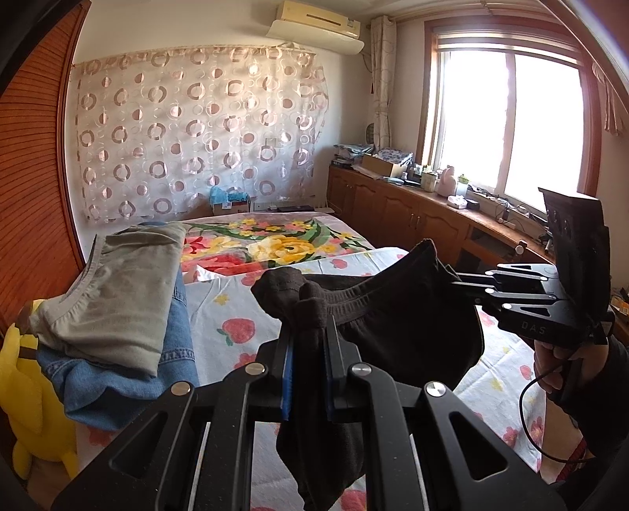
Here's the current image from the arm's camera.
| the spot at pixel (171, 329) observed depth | 0.204 metres |
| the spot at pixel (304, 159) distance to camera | 2.002 metres |
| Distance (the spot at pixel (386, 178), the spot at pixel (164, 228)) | 1.703 metres |
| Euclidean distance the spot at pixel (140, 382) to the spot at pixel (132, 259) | 0.152 metres |
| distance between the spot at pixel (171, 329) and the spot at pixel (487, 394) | 0.387 metres |
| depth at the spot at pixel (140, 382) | 0.153 metres |
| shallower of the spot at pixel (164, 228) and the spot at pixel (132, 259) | the spot at pixel (132, 259) |
